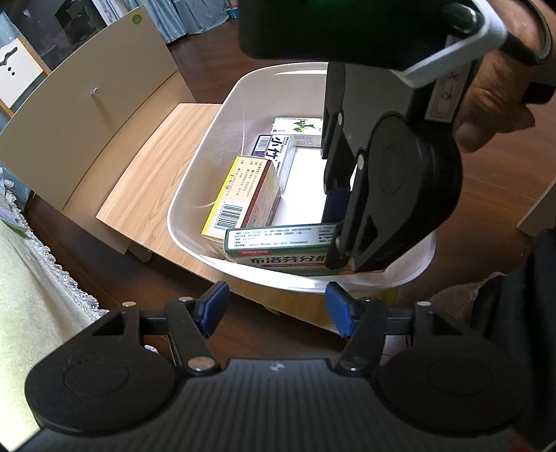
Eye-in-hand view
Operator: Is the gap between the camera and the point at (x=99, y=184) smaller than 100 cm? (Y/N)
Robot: Y
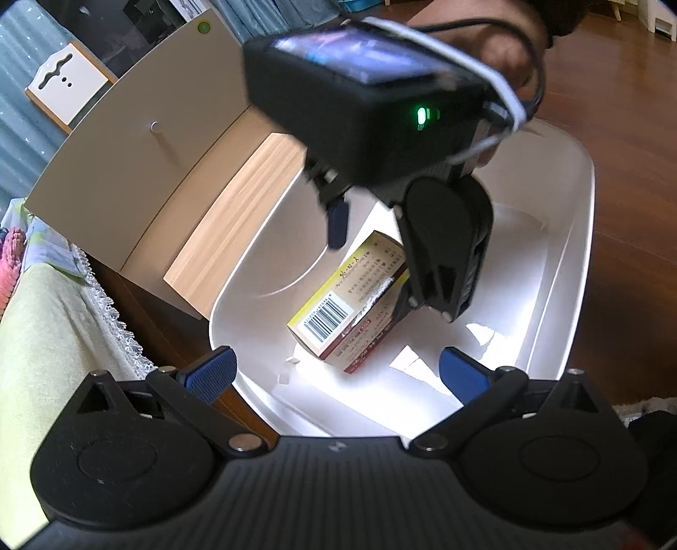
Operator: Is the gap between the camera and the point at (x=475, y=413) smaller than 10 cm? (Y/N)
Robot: Y
